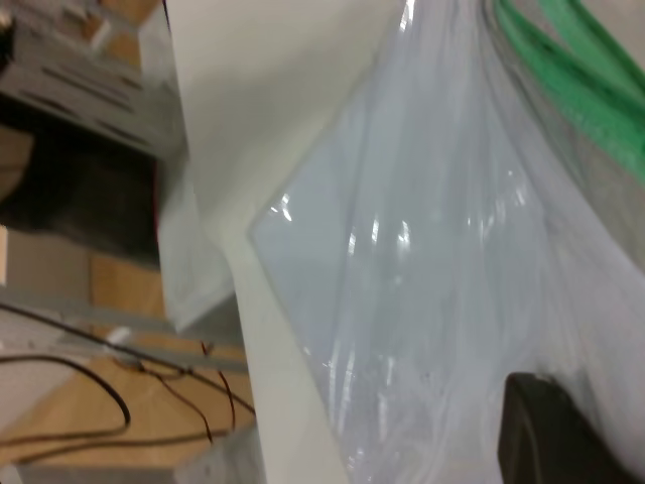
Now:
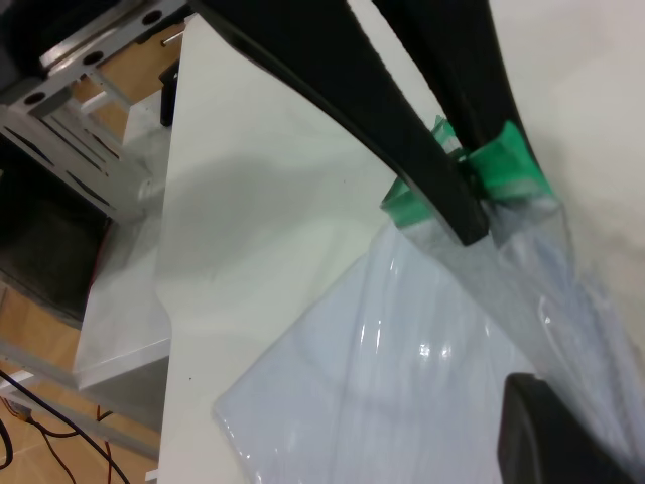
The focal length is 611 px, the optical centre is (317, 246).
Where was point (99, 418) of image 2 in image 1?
[205, 353]
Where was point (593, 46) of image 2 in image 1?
out of view
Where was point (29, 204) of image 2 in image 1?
[70, 163]
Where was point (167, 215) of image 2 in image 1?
[197, 145]
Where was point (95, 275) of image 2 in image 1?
[157, 217]
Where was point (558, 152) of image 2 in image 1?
out of view
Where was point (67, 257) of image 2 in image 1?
[124, 206]
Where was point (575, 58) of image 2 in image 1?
out of view
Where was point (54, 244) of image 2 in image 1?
[108, 197]
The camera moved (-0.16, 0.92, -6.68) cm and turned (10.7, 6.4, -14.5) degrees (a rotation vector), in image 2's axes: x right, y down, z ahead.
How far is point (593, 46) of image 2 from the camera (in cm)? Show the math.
In image 1: out of view, so can't triangulate
Depth by eye ≈ 36.2 cm
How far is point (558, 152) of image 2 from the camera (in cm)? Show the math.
In image 1: out of view, so can't triangulate
Depth by eye ≈ 33.9 cm
